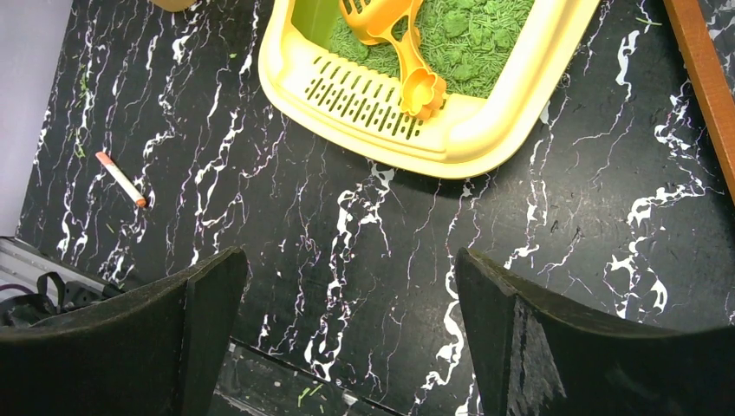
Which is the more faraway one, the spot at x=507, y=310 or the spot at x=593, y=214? spot at x=593, y=214
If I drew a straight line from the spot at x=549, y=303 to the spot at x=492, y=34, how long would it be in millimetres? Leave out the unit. 351
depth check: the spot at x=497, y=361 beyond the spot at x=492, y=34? Nope.
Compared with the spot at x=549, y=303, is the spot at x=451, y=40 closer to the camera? Nope.
